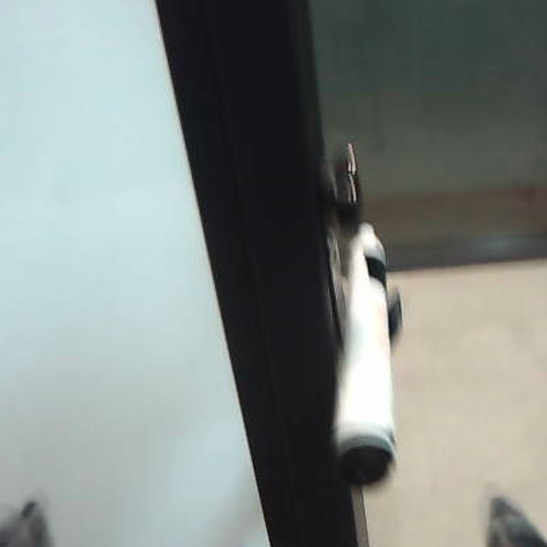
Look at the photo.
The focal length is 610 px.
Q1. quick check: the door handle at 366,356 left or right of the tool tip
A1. right

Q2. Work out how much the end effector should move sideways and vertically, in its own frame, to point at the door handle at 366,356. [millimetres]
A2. right by 20; down by 33

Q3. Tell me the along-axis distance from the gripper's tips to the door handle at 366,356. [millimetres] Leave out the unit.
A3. 78

